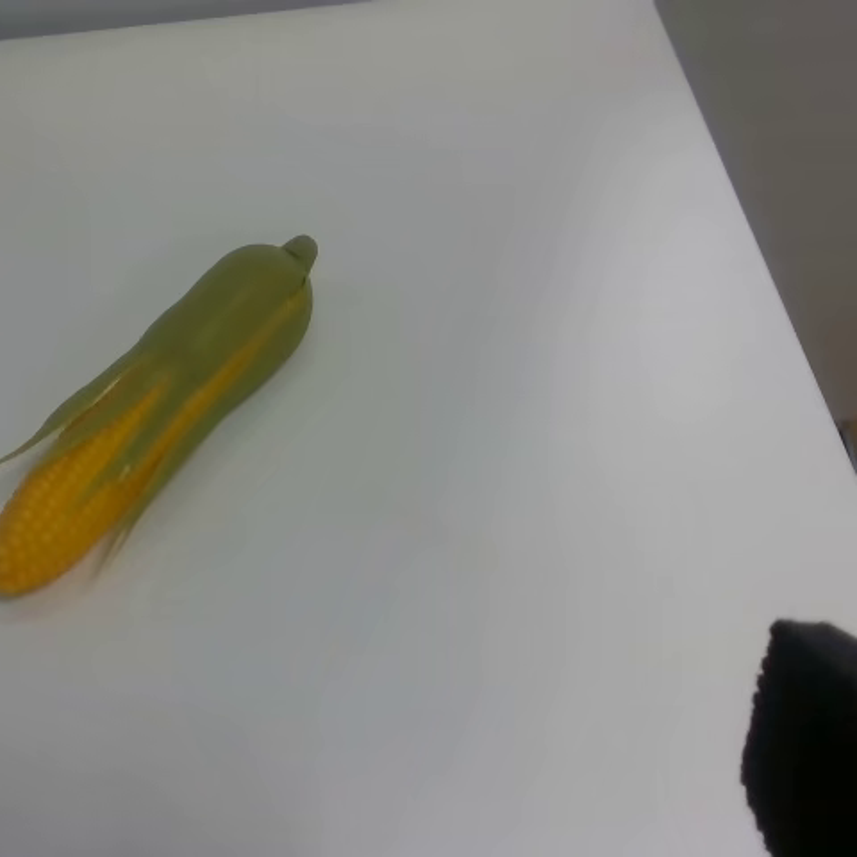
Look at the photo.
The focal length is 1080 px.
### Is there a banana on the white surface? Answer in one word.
No

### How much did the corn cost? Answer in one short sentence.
I can't tell the corn's price from the photo.

### Are the gripper fingertips closer than 0.2 meters to the corn cob at (141, 418)? Write 1 for yes and 0 for no.
0

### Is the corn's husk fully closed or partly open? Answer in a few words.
Partly open

